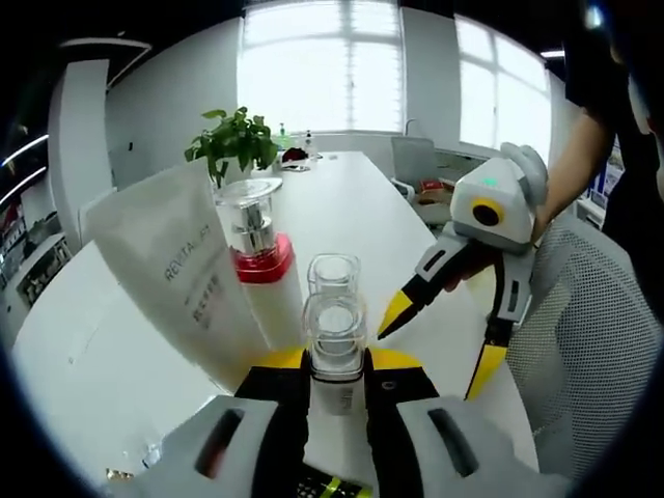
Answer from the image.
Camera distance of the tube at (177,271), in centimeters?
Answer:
Roughly 5.5 cm from the viewpoint.
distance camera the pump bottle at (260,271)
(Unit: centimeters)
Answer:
About 11.1 cm from the camera.
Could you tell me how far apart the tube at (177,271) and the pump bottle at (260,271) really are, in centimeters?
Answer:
My estimate is 5.7 cm.
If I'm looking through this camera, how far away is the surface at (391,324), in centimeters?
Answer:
The surface at (391,324) sits about 19.0 cm away.
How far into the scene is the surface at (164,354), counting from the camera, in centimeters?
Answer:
I'd estimate 17.6 cm.
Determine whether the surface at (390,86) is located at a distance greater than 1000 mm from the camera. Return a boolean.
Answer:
true
